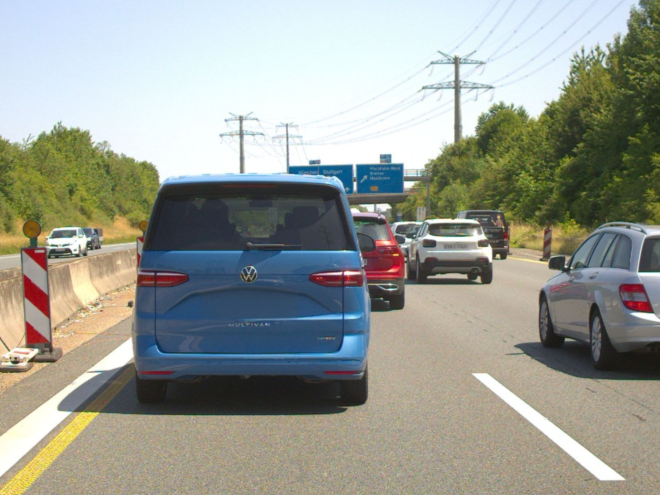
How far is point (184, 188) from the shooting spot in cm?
1162

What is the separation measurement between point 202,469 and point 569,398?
4612 millimetres

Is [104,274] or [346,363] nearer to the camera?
[346,363]

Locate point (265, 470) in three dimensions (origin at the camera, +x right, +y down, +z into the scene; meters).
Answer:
(-0.39, 1.34, 9.16)

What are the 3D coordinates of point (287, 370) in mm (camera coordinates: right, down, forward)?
(-317, 919, 11427)

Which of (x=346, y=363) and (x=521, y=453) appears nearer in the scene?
(x=521, y=453)

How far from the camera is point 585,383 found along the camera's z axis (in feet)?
46.2

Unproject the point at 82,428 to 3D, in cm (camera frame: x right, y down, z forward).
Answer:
(-179, 130, 1092)

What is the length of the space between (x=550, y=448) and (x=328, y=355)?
6.92 ft

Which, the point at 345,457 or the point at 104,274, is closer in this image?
the point at 345,457

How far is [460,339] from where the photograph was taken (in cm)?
1917

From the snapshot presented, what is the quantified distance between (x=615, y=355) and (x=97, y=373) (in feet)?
16.5

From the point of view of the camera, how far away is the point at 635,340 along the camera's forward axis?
14110mm

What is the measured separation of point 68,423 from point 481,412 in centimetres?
321

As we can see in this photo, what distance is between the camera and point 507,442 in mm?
10380

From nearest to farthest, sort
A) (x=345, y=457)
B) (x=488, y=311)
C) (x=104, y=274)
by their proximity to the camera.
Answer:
(x=345, y=457) → (x=488, y=311) → (x=104, y=274)

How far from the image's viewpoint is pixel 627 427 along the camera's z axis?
11.0 meters

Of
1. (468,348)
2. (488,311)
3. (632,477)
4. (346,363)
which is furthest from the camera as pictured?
(488,311)

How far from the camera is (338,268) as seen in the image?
11561 mm

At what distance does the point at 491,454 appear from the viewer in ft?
32.3

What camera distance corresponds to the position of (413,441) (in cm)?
1038

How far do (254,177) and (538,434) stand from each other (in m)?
3.05

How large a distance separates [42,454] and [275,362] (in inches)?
89.6
